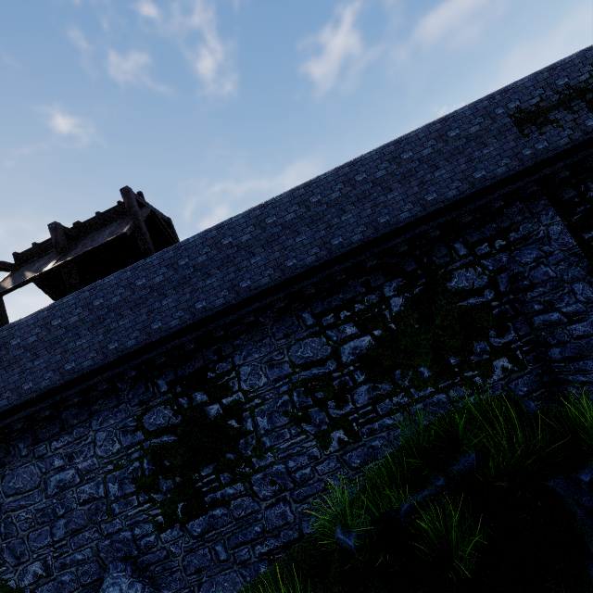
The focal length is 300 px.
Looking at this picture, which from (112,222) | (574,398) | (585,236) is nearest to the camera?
(574,398)

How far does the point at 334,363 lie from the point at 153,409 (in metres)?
5.76

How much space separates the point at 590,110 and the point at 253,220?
33.5 feet

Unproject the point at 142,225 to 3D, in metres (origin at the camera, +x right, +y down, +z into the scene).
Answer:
(-5.47, -2.51, 10.51)

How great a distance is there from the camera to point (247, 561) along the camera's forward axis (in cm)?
830

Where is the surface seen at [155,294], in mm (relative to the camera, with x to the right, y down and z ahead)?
(-4367, -72, 9164)

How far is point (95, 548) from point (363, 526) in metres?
9.26

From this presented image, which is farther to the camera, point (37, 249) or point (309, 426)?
point (37, 249)

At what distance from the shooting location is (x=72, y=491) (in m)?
9.10

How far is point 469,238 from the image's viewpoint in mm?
8688

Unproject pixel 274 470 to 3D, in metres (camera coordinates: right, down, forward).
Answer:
(-0.63, 5.01, 8.55)

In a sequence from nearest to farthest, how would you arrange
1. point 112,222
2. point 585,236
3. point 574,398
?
point 574,398, point 585,236, point 112,222

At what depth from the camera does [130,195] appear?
10.7 metres

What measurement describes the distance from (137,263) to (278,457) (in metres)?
7.30

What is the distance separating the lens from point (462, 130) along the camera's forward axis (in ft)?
28.9

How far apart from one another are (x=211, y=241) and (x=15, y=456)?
9302 mm

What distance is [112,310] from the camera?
9242mm

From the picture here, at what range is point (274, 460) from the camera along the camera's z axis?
338 inches

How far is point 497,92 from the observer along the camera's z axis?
8.87m

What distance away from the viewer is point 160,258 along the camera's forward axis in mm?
9312

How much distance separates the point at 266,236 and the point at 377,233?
330cm

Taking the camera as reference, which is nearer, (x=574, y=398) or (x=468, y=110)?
(x=574, y=398)

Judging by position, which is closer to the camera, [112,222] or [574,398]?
[574,398]
